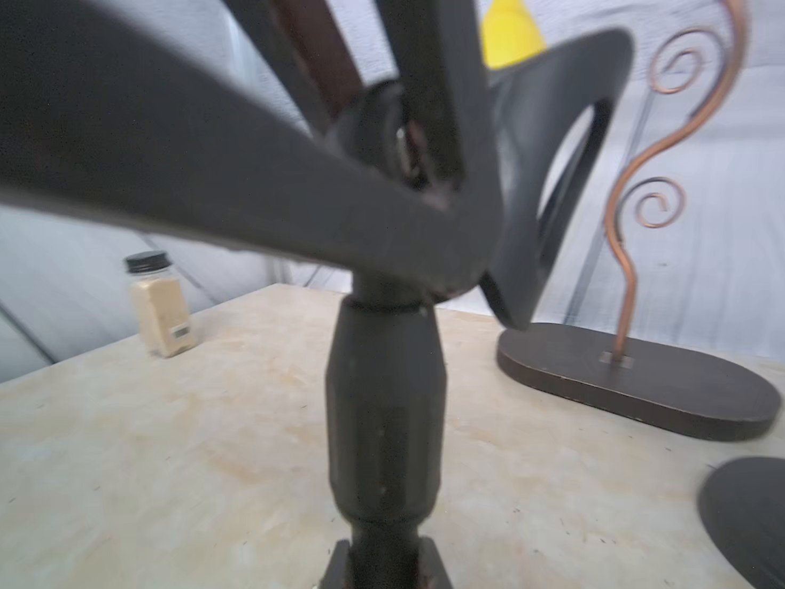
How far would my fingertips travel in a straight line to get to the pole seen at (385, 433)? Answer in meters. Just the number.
0.045

